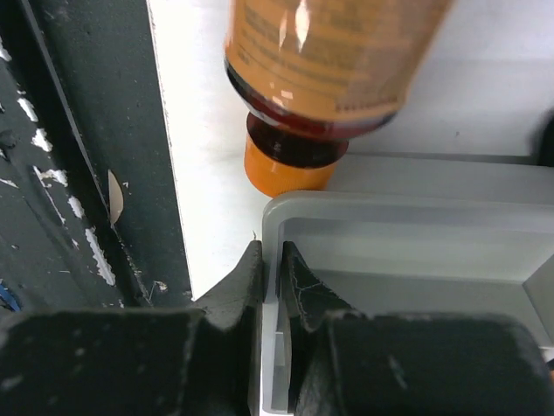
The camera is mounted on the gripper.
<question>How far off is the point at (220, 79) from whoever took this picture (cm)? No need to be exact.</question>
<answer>11 centimetres</answer>
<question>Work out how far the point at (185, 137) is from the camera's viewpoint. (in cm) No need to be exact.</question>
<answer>12 centimetres</answer>
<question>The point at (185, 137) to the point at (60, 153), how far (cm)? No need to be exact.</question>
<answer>5 centimetres</answer>
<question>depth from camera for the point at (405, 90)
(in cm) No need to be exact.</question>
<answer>7 centimetres</answer>
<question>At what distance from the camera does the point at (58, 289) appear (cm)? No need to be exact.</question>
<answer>19 centimetres</answer>
